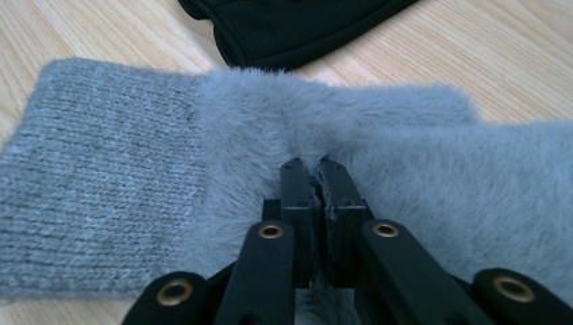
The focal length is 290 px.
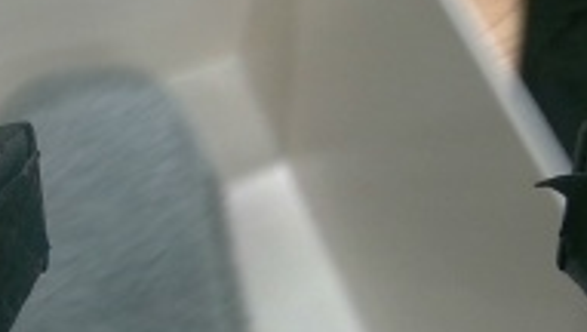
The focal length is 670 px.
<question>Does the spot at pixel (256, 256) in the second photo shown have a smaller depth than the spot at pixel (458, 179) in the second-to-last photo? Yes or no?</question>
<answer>No.</answer>
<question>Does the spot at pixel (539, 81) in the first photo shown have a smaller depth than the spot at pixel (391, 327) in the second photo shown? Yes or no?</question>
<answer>Yes.</answer>
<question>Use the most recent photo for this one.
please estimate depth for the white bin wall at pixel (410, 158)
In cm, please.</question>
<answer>20.5 centimetres.</answer>
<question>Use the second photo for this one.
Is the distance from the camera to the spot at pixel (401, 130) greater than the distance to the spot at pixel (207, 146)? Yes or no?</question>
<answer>No.</answer>
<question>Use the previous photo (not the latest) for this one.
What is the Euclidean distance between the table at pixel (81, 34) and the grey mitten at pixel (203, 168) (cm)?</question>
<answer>11.3 centimetres.</answer>
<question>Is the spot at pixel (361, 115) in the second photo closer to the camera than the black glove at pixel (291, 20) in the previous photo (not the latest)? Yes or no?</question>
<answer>No.</answer>
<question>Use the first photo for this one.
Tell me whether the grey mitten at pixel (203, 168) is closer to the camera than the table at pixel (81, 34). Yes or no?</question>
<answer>Yes.</answer>
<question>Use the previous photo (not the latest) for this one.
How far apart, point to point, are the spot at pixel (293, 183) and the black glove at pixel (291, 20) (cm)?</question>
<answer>9.3 centimetres.</answer>
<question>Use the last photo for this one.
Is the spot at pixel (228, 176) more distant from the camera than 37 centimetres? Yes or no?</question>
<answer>No.</answer>
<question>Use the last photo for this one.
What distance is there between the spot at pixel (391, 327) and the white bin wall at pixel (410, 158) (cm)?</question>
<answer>7.3 centimetres.</answer>
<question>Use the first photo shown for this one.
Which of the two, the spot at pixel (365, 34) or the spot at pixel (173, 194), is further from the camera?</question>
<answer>The spot at pixel (365, 34).</answer>
